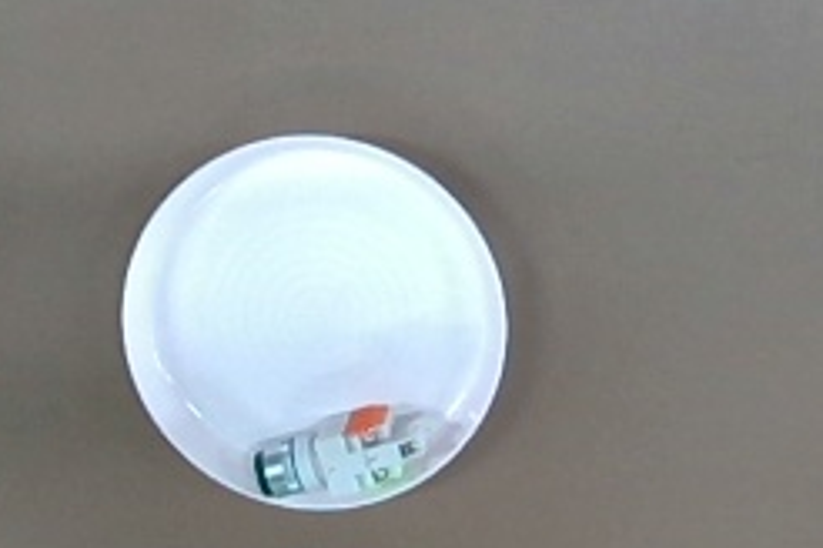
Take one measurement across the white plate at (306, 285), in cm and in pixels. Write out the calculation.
True span ~ 18.2 cm
Edges: (125, 319), (503, 319)
Span in the image = 503 - 125 = 378 px
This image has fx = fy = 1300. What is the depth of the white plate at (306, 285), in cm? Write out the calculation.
Depth = focal length * true span / span in the image = 1300 * 18.2 / 378 = 62.6 cm
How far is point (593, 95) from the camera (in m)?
0.611
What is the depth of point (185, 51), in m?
0.615
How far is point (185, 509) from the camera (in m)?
0.658
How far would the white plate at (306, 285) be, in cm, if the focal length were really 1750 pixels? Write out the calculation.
Depth = focal length * true span / span in the image = 1750 * 18.2 / 378 = 84.3 cm
